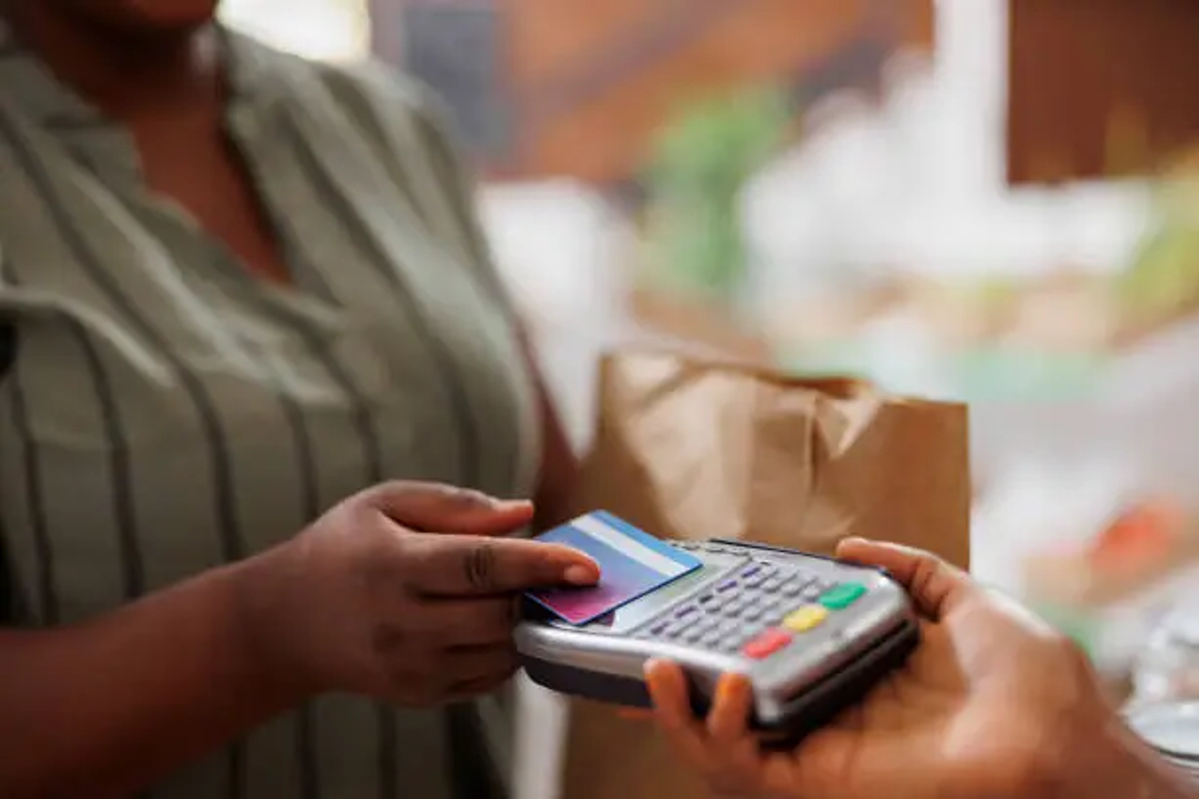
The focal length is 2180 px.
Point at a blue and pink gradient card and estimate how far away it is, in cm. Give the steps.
Position in the image: (616, 566)
Edge pixels: (527, 594), (692, 555)
Span in the image = sqrt((692 - 527)**2 + (594 - 555)**2) = 170 px
True span ~ 6.9 cm
Distance from the camera = focal length * true span / span in the image = 2180 * 6.9 / 170 = 88.5 cm
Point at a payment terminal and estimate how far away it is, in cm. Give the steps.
Position in the image: (739, 631)
Edge pixels: (520, 647), (915, 627)
Span in the image = sqrt((915 - 520)**2 + (647 - 627)**2) = 396 px
True span ~ 15.0 cm
Distance from the camera = focal length * true span / span in the image = 2180 * 15.0 / 396 = 82.6 cm
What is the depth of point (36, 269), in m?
0.950
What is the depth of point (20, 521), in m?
0.927
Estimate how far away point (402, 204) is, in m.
1.115
